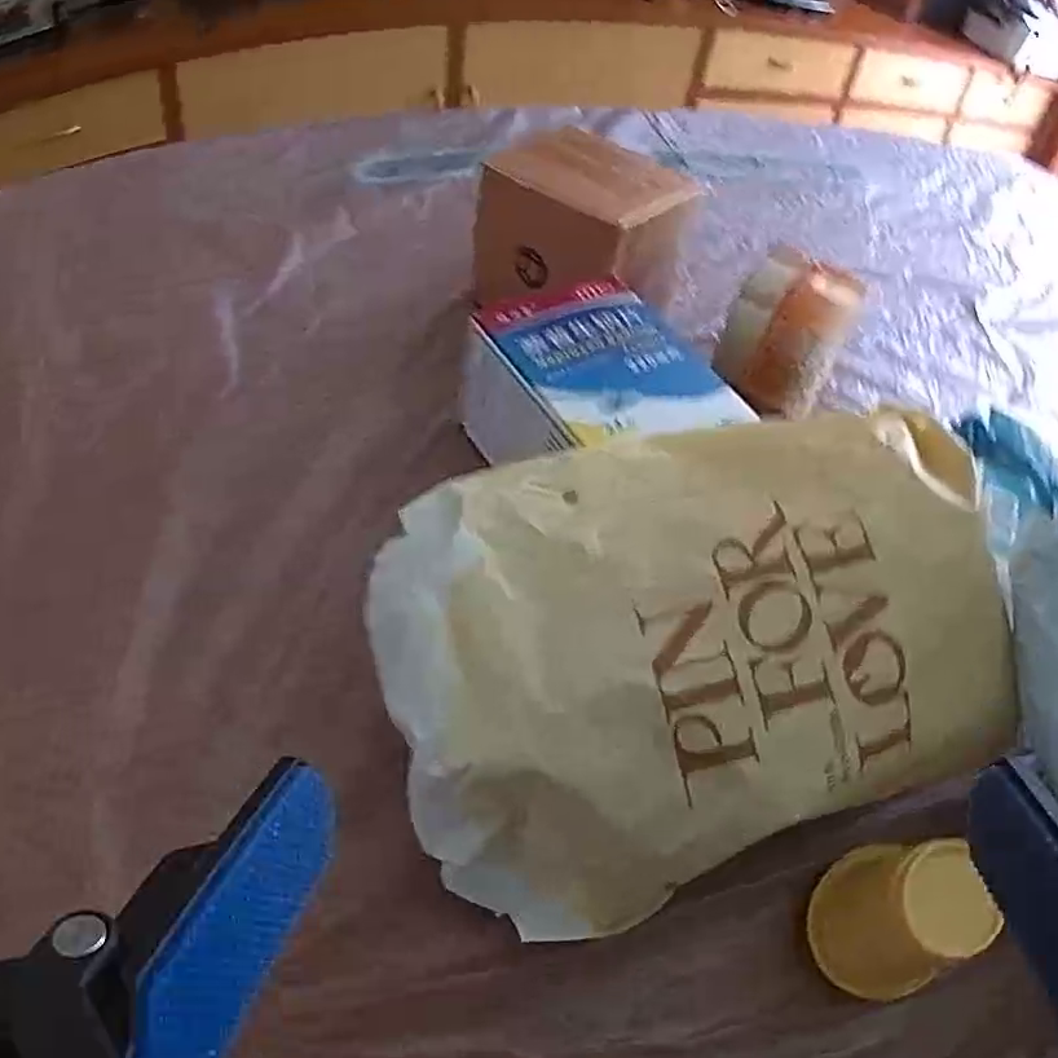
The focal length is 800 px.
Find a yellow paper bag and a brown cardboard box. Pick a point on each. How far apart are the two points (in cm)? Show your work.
Yellow paper bag: pixel (649, 655), depth ≈ 13.5 cm
Brown cardboard box: pixel (571, 206), depth ≈ 21.1 cm
Offset across the image ≈ 11.9 cm
Depth offset = 21.1 − 13.5 = 7.6 cm
Distance = √(offset across the image² + depth offset²) = √(11.9² + 7.6²) = 14.1 cm
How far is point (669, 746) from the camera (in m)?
0.132
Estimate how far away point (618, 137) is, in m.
0.353
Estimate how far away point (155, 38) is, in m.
1.072
